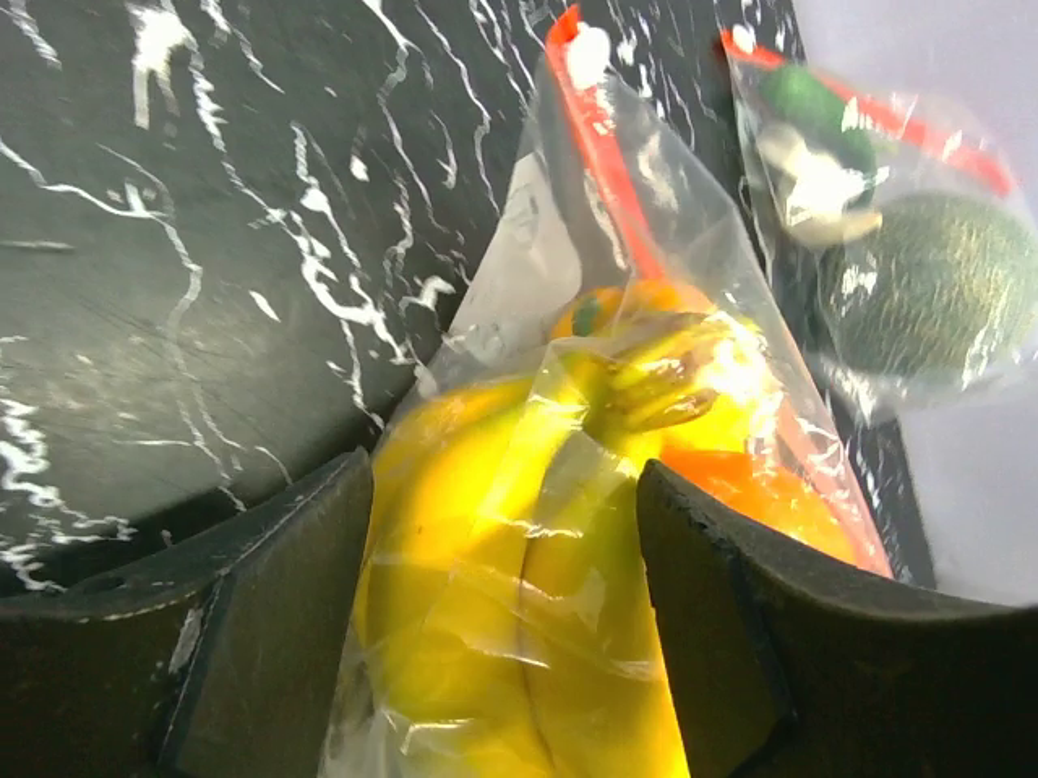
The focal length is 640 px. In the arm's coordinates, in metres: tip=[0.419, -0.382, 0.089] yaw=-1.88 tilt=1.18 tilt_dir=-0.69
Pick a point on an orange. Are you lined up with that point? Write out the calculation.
Orange: pixel (751, 485)
Where the gripper would land if lowered straight down: (499, 473)
Offset right in the image ~ 0.038 m
Offset up in the image ~ -0.003 m
Image right, in the arm's axes = (cos(yaw), sin(yaw)) = (cos(-1.88), sin(-1.88)) = (-0.304, -0.953)
Image up, in the arm's axes = (-sin(yaw), cos(yaw)) = (0.953, -0.304)
Move = offset right * image right + offset up * image up = 0.038 * (-0.304, -0.953) + (-0.003) * (0.953, -0.304) = (-0.014, -0.035) m
New position = tip + move = (0.419, -0.382) + (-0.014, -0.035) = (0.405, -0.417) m
Length of the move = sqrt((-0.014)**2 + (-0.035)**2) = 0.038 m
Lined up (within 0.02 m)? 0.038 >= 0.02, so no
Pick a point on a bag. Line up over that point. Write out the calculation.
Bag: pixel (896, 227)
Where the gripper would land if lowered straight down: (499, 473)
Offset right in the image ~ 0.290 m
Offset up in the image ~ 0.145 m
Image right, in the arm's axes = (cos(yaw), sin(yaw)) = (cos(-1.88), sin(-1.88)) = (-0.304, -0.953)
Image up, in the arm's axes = (-sin(yaw), cos(yaw)) = (0.953, -0.304)
Move = offset right * image right + offset up * image up = 0.290 * (-0.304, -0.953) + 0.145 * (0.953, -0.304) = (0.050, -0.320) m
New position = tip + move = (0.419, -0.382) + (0.050, -0.320) = (0.469, -0.702) m
Length of the move = sqrt(0.050**2 + (-0.320)**2) = 0.324 m
Already lined up (within 0.02 m)? 0.324 >= 0.02, so no
